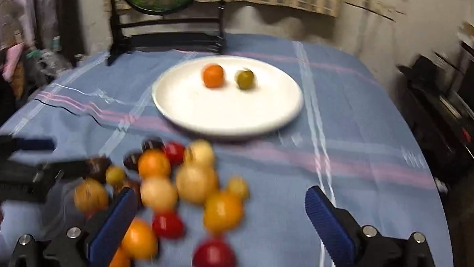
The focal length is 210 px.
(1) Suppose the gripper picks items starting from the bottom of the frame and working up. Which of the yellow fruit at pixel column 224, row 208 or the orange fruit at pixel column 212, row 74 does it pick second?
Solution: the orange fruit
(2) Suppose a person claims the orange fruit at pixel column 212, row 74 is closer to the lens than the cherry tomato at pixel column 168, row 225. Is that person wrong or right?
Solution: wrong
